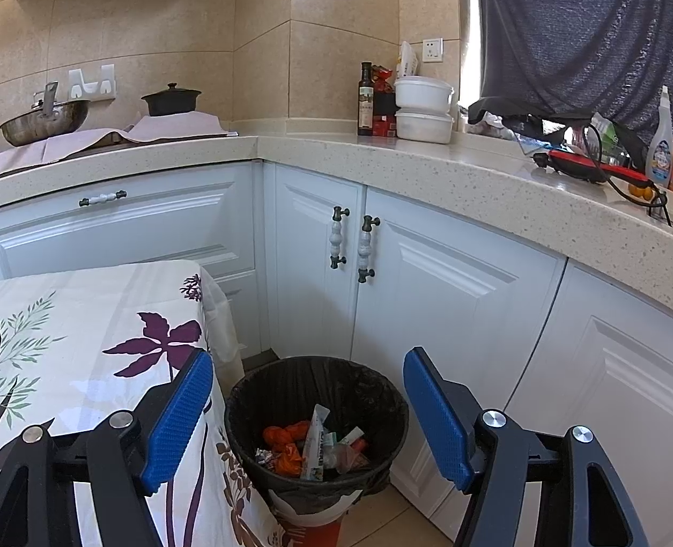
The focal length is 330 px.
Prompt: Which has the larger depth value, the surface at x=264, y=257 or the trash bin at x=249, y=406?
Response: surface at x=264, y=257

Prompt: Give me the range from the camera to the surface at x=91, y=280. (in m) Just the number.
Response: 0.41

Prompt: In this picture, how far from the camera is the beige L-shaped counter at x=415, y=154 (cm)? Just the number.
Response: 40

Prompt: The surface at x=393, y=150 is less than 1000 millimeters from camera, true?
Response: Yep.

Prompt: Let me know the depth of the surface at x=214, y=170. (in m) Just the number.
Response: 0.75

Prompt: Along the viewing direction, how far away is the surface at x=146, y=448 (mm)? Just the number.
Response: 60

